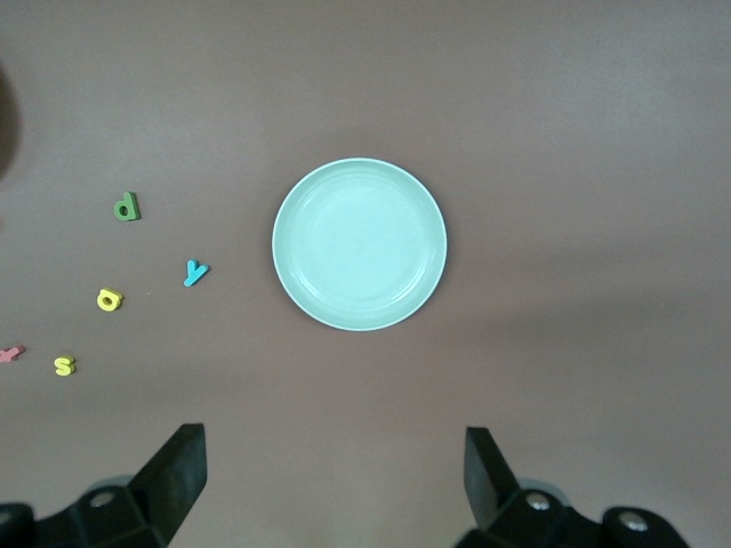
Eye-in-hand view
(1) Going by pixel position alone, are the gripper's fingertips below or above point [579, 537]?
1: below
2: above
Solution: 2: above
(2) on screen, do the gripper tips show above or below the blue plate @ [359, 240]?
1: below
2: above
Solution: 1: below
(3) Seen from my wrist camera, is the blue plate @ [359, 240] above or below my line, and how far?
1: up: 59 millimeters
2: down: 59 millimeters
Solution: 1: up: 59 millimeters
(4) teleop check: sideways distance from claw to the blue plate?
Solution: Right: 3 millimeters.
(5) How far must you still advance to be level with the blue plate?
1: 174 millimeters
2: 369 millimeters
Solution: 2: 369 millimeters
